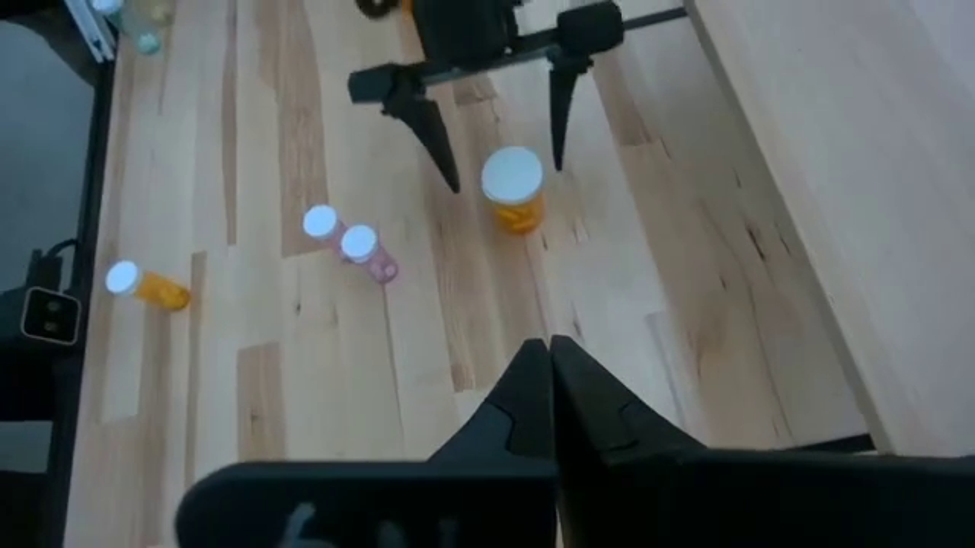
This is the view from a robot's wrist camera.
Is the white cap at (512, 174) wider than a width of 3in?
Answer:
No
Which side of the white cap at (512, 174) is the small bottle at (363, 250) on in the image, left or right?
Answer:
Left
